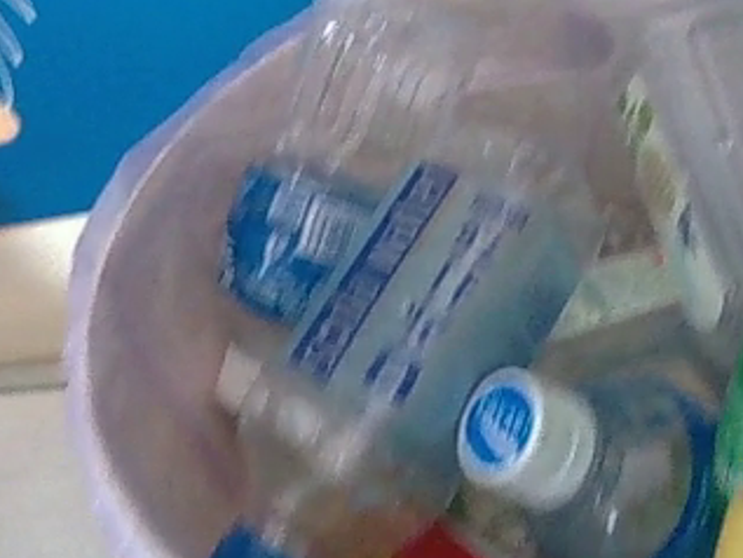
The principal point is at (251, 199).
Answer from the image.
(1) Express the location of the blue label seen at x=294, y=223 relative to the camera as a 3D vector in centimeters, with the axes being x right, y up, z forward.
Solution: 1.5, -0.8, 31.3
